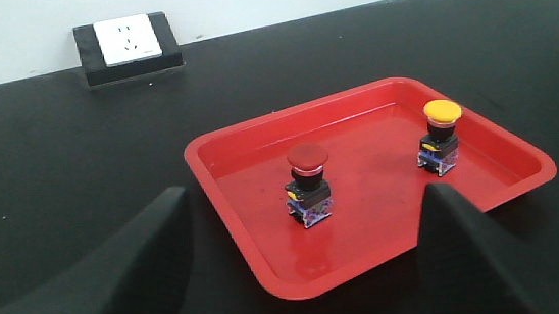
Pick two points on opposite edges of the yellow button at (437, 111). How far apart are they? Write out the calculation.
Real span ~ 3.8 cm
Edges: (423, 111), (461, 111)
Span in the image = 461 - 423 = 38 px
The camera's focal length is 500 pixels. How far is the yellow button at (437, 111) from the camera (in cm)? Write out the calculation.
Distance = focal length * real span / span in the image = 500 * 3.8 / 38 = 50.0 cm
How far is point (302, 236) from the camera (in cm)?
47.4
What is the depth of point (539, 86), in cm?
72.8
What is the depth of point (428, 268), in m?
0.115
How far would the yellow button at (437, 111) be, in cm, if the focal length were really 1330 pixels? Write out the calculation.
Distance = focal length * real span / span in the image = 1330 * 3.8 / 38 = 133.0 cm
